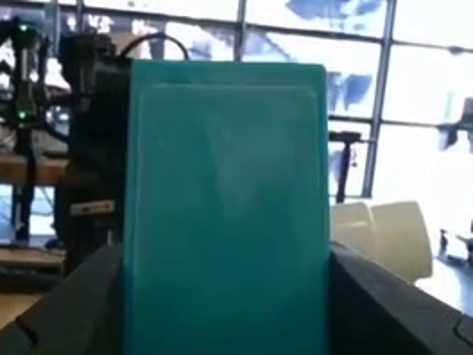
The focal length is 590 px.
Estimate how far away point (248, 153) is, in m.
0.10
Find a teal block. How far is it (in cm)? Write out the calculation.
Pixel: (226, 181)
Endpoints: (127, 245), (329, 249)
Size in pixels = √((329 − 127)² + (249 − 245)²) = 202 px
Real size ≈ 3.4 cm
Distance from the camera = focal length × real size / size in pixels = 590 × 3.4 / 202 = 9.9 cm
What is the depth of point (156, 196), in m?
0.10
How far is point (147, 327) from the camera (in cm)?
9.6
